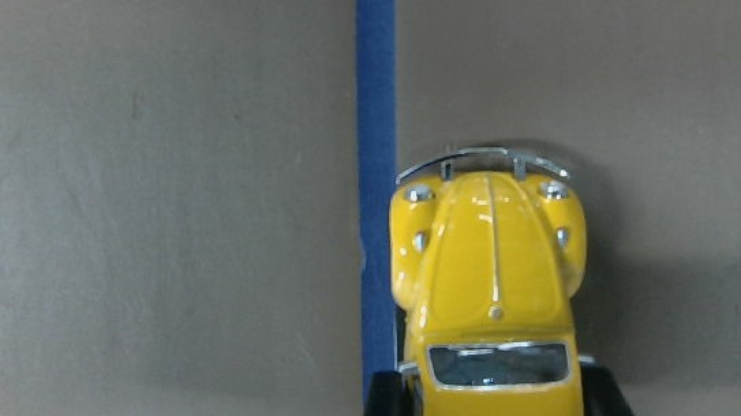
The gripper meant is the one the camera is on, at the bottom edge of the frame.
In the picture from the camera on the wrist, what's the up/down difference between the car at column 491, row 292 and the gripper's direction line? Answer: 0.036m up
